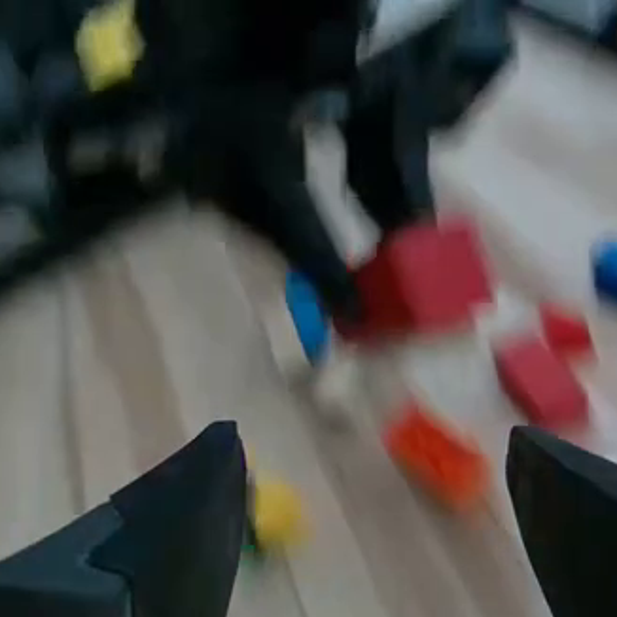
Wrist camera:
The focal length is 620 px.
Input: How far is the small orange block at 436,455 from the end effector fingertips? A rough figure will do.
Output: 27 centimetres
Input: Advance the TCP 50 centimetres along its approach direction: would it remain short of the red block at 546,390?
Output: no
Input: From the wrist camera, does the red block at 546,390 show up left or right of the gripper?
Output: right
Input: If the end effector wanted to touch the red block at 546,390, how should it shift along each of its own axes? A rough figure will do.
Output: right 12 centimetres, down 9 centimetres and forward 23 centimetres
